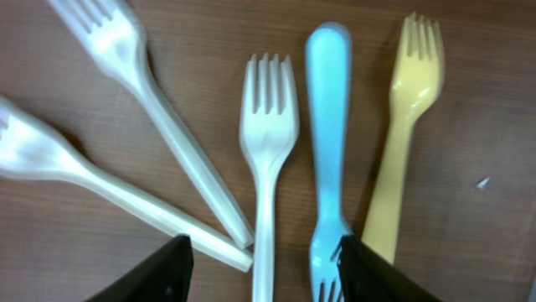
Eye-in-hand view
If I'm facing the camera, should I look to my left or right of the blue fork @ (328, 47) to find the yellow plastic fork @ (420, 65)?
left
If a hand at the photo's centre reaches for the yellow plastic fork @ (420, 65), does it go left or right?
right
